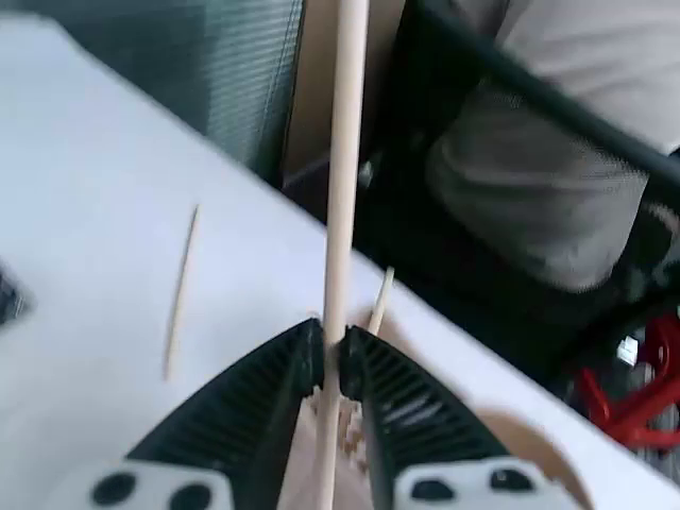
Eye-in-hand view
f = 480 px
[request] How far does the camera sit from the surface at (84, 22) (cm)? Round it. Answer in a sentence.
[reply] It's about 79 cm away.
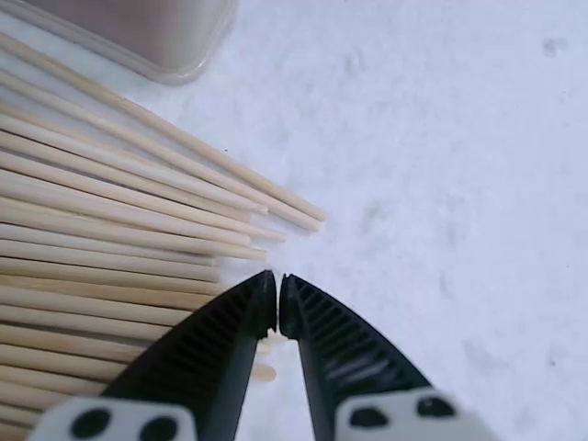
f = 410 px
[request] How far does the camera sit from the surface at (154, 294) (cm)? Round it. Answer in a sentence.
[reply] It's about 16 cm away.
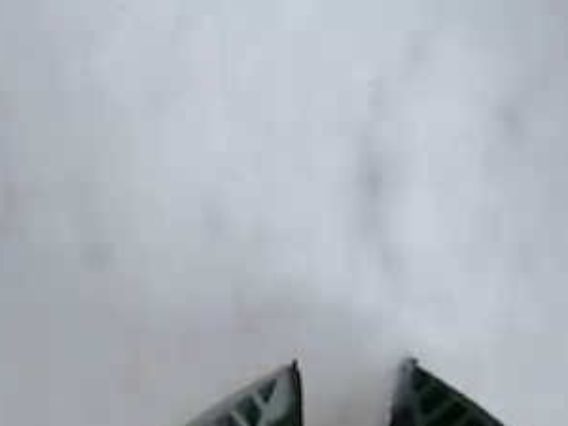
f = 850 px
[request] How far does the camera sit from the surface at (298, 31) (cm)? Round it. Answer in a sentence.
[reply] It's about 14 cm away.
